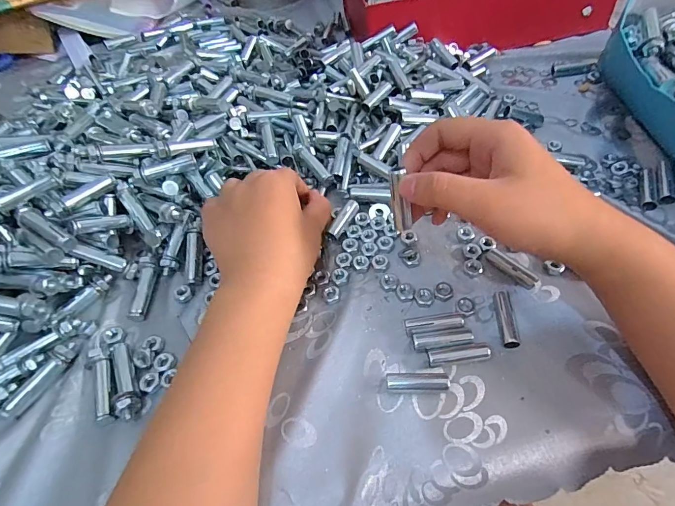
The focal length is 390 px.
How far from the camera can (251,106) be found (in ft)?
1.33

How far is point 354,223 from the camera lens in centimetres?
32.9

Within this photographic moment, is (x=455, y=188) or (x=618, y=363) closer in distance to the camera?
(x=455, y=188)

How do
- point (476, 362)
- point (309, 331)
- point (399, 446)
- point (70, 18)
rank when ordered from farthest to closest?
1. point (70, 18)
2. point (309, 331)
3. point (476, 362)
4. point (399, 446)

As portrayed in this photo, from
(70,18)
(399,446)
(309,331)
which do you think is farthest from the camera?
(70,18)

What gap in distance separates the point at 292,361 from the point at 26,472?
17.0 cm

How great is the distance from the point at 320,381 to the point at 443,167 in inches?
6.27

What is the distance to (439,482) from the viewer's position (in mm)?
217

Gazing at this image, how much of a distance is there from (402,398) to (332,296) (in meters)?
0.09

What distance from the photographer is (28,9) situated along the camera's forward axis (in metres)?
0.56

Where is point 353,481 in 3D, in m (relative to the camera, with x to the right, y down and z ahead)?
(0.009, 0.128, 0.219)

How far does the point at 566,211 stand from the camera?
0.19 m

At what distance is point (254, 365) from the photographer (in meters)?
0.23

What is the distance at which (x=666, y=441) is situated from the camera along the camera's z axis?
0.723 feet

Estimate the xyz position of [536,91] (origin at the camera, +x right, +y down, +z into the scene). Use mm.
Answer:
(211, -171, 402)

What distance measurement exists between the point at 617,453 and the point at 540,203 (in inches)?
6.25

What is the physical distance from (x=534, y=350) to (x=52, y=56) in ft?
2.36

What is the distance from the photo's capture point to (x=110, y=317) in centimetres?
30.8

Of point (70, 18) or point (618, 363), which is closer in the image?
point (618, 363)

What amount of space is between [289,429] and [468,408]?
0.11 m

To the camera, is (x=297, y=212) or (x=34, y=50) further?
(x=34, y=50)

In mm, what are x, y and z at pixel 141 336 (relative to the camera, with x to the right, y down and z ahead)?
(-141, 61, 296)

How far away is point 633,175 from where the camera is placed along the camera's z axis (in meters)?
0.32
